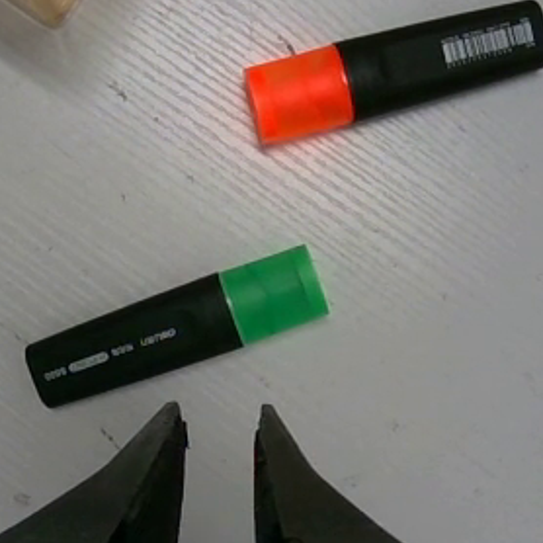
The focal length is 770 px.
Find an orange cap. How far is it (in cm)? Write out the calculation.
Location: (299, 94)
Edge pixels: (251, 108), (346, 83)
Size in the image = √((346 - 251)² + (108 - 83)²) = 98 px
Actual size ≈ 3.2 cm
Distance from the camera = focal length × actual size / size in the image = 770 × 3.2 / 98 = 25.1 cm
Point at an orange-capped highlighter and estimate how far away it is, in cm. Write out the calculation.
Location: (338, 84)
Edge pixels: (389, 32), (409, 103)
Size in the image = √((409 - 389)² + (103 - 32)²) = 74 px
Actual size ≈ 2.4 cm
Distance from the camera = focal length × actual size / size in the image = 770 × 2.4 / 74 = 25.0 cm
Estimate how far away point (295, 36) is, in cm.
26.7
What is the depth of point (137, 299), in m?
0.273
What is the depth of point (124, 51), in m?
0.266
